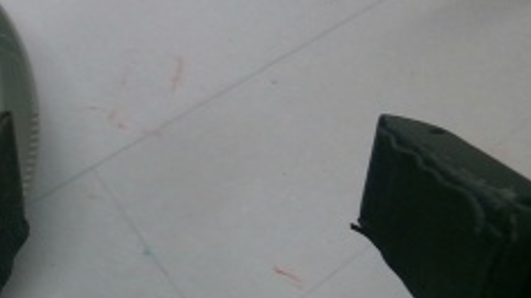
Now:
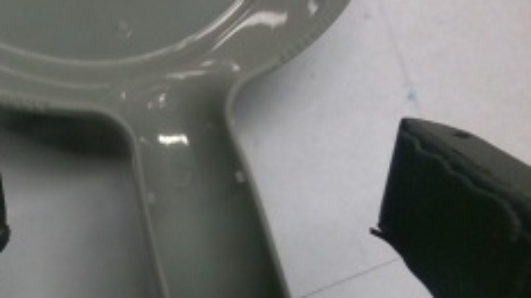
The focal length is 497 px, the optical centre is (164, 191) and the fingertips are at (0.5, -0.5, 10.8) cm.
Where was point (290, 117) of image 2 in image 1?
out of view
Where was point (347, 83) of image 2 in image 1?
[85, 260]
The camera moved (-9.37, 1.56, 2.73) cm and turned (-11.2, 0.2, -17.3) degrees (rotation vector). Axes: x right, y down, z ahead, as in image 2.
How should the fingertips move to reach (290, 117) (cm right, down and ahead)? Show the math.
In image 1: out of view, so can't triangulate
Depth ≈ 16.1 cm
Right of the camera = (x - centre x) * depth / focal length = (290 - 164) * 16.1 / 497 = 4.1 cm
Down from the camera = (y - centre y) * depth / focal length = (117 - 191) * 16.1 / 497 = -2.4 cm
From the fingertips = (right, down, depth) - fingertips = (4.1, -2.4, 16.1) - (0.5, -0.5, 10.8) = (3.6, -1.9, 5.3) cm
Between the fingers? no
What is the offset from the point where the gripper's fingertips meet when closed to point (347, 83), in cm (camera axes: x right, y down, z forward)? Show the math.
In image 1: (85, 260)
Lens distortion: small
Without the rotation = (85, 260) rotated by (11.2, -0.2, 17.3) degrees = (81, 137)
Parallax in x = 81 - 347 = -266 px
Pixels from centre = 81 - 164 = -83 px
Depth = (focal length * move right - pixels from centre * move ahead) / parallax = (497 * (-9.37) - (-83) * 2.73) / (-266) = (-4656.89 - (-226.59)) / (-266) = -4430.3 / (-266) = 16.7 cm
Right of the camera = (x - centre x) * depth / focal length = (347 - 164) * 16.7 / 497 = 6.1 cm
Down from the camera = (y - centre y) * depth / focal length = (83 - 191) * 16.7 / 497 = -3.6 cm
From the fingertips = (right, down, depth) - fingertips = (6.1, -3.6, 16.7) - (0.5, -0.5, 10.8) = (5.6, -3.1, 5.9) cm
Between the fingers? no
